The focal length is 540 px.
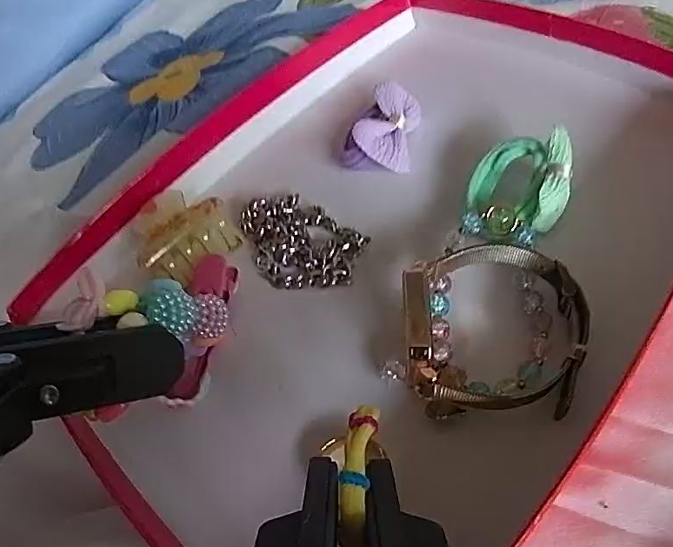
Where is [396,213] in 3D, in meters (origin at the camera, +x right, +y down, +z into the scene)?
(0.024, -0.024, 0.214)

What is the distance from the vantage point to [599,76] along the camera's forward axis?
237 mm

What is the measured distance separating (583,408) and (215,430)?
11.9 centimetres

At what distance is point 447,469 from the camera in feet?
0.471

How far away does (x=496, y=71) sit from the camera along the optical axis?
0.260 metres

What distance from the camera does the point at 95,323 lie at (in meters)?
0.151

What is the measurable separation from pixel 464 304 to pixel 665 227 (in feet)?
0.278

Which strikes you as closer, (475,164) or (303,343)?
(303,343)

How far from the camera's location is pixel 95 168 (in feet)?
1.194

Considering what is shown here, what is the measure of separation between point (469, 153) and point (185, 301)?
0.138m

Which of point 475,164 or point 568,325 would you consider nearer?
point 568,325

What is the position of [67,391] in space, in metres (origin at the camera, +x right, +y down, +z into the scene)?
(-0.067, 0.028, 0.119)

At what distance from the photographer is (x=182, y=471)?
16.5 centimetres

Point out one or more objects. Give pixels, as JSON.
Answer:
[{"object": "red-rimmed white tray", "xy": [662, 296]}, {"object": "beaded pastel flower bracelet", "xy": [179, 309]}, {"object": "yellow hair tie", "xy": [359, 470]}]

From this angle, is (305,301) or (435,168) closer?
(305,301)

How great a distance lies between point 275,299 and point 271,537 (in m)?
0.121

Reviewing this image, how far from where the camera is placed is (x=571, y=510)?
12.5 centimetres

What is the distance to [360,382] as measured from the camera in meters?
0.171
